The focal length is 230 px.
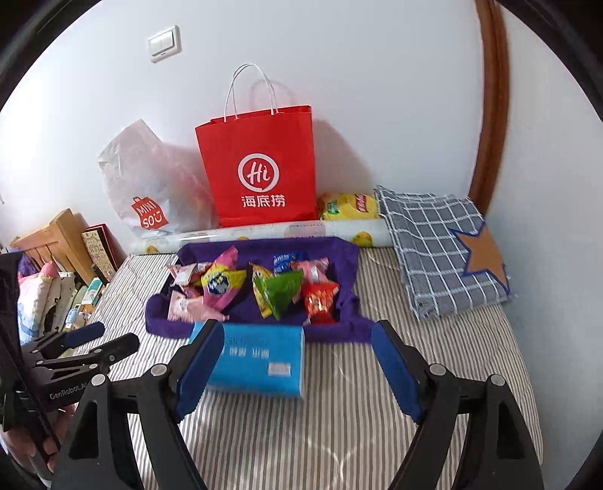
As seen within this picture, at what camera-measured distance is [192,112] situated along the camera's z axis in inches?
17.06

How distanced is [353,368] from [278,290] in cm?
15.1

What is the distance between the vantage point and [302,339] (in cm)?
27.6

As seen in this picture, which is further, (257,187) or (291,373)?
(257,187)

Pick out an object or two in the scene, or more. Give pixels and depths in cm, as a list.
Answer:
- printed roll (286, 232): 46.4 cm
- yellow chip bag (348, 206): 52.3 cm
- purple cloth (347, 264): 40.7 cm
- checked cloth (441, 249): 39.9 cm
- blue tissue pack (260, 362): 25.0 cm
- white Miniso bag (150, 188): 40.8 cm

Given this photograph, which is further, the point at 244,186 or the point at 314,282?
the point at 244,186

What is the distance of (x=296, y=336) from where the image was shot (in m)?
0.277

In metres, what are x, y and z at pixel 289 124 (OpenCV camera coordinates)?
(-0.016, -0.243, 0.357)

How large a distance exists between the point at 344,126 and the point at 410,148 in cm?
17.5

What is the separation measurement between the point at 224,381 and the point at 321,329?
0.145 metres

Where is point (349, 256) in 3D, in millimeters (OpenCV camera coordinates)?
(96, -10, 425)

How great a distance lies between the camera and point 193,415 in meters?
0.244

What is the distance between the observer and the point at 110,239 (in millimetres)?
714

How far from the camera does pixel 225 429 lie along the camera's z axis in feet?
0.762

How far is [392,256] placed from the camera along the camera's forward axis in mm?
457

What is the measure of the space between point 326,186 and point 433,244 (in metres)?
0.298

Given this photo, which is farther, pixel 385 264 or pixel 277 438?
pixel 385 264

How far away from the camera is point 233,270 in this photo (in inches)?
15.09
